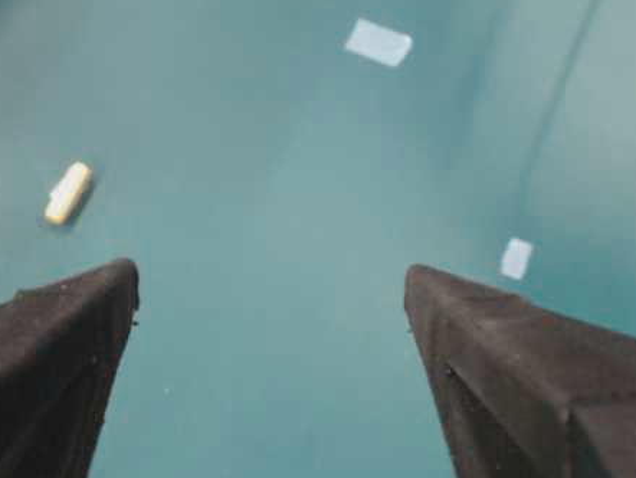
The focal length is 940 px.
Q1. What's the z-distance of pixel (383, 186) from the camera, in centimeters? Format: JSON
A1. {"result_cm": 40.6}

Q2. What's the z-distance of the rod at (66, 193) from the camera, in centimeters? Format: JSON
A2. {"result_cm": 35.7}

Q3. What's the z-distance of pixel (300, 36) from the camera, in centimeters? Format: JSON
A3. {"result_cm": 42.0}

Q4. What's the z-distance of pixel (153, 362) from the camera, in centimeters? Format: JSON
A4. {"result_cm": 35.2}

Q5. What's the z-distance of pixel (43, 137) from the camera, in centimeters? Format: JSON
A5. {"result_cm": 37.0}

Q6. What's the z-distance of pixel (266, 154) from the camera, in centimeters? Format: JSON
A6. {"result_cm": 39.5}

